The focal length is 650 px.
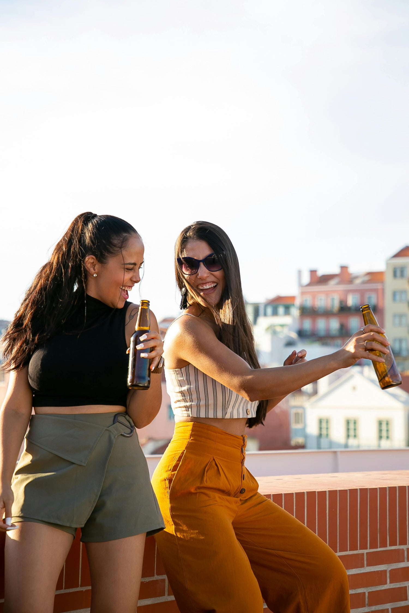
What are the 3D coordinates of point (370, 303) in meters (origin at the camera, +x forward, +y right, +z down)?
(75.31, 19.15, -0.38)

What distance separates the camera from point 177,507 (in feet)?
7.85

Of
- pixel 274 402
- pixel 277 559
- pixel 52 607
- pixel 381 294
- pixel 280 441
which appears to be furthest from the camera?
pixel 381 294

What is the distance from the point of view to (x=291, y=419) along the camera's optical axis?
64625 mm

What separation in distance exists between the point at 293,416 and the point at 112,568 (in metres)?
64.4

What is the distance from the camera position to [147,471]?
235 cm

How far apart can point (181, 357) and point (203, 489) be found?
0.50m

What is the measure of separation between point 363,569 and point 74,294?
2029 mm

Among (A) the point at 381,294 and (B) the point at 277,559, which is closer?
(B) the point at 277,559

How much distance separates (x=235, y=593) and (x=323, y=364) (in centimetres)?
84

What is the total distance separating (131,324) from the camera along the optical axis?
2430 mm

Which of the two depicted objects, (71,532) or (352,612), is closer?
(71,532)

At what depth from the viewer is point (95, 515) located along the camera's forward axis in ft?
7.22

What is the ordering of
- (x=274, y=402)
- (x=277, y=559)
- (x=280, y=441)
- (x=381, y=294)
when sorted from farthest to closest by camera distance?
(x=381, y=294) → (x=280, y=441) → (x=274, y=402) → (x=277, y=559)

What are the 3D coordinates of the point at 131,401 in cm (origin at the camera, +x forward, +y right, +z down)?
(238, -27, 34)

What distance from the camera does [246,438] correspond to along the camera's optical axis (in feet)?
8.80

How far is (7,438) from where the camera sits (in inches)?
87.5

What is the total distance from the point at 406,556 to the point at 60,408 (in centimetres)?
216

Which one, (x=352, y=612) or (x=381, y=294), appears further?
(x=381, y=294)

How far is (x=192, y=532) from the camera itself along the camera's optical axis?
2.33 metres

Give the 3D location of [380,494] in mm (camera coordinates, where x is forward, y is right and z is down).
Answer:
(3400, 916, 977)

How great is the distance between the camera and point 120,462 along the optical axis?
7.44 feet

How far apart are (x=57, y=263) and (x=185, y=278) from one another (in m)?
0.57
